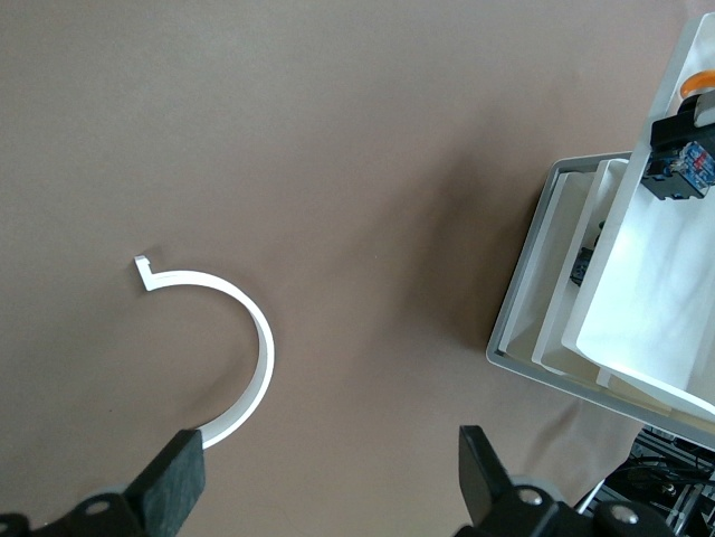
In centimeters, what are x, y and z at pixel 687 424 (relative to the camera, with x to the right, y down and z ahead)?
(28.6, 13.2, 37.6)

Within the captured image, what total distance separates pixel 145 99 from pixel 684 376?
53.7 centimetres

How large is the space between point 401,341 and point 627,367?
224 mm

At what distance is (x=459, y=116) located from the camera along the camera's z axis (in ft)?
1.597

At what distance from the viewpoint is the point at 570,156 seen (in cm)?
59.0

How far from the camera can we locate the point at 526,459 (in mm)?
660

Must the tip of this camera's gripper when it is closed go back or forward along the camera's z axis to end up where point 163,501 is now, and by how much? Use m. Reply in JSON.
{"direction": "back", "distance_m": 0.044}

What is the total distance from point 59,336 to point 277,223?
0.197m

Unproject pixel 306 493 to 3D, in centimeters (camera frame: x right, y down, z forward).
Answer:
(-5.9, 24.1, 47.2)

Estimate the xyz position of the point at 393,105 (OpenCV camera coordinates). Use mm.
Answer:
(34, -172, 443)

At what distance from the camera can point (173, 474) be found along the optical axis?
0.126m

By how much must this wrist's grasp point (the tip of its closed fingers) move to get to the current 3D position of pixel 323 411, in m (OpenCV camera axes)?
(-0.030, 0.085, 0.301)

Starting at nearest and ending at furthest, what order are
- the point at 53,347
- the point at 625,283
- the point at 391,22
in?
the point at 53,347
the point at 625,283
the point at 391,22

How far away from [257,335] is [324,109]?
0.223m

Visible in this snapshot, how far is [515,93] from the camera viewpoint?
0.521 m

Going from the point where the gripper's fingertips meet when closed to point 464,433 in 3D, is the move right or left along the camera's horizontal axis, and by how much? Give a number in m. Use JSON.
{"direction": "right", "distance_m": 0.044}

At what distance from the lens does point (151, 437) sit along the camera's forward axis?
38.1cm

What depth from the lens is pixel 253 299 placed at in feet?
1.329

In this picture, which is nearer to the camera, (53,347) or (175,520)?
(175,520)

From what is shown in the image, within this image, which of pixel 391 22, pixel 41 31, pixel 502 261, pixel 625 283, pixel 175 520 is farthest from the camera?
pixel 502 261

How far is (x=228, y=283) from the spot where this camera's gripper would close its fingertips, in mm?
250

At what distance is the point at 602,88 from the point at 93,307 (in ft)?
2.201

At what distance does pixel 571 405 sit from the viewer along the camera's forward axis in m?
0.695

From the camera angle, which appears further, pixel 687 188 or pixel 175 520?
pixel 687 188

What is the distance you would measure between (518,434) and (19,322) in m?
0.619

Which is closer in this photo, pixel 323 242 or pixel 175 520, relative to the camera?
pixel 175 520

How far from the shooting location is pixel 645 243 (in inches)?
15.16
